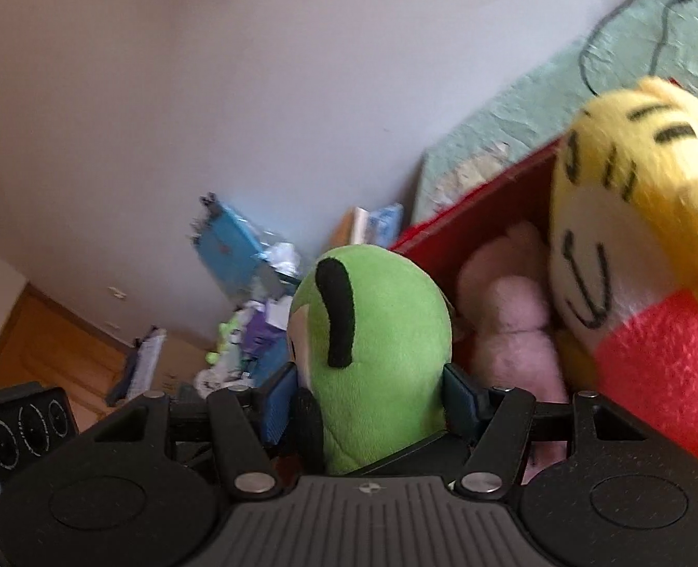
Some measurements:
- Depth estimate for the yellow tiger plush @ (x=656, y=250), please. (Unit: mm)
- I'd say 86 mm.
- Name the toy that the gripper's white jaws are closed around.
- The gripper's jaws are dark, not white, and they are closed around a green plush toy.
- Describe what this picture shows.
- A black gripper is closed around a green plush toy, with other soft toys in a red container beside it and a cluttered room behind.
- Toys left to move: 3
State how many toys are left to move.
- 3 toys
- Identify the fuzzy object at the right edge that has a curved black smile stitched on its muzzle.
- a tiger plush toy
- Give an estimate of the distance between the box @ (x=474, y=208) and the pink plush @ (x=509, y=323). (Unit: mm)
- Around 83 mm, point to point.
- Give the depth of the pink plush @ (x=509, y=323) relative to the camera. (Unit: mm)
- About 160 mm.
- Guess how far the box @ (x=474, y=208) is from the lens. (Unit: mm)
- It's about 216 mm away.
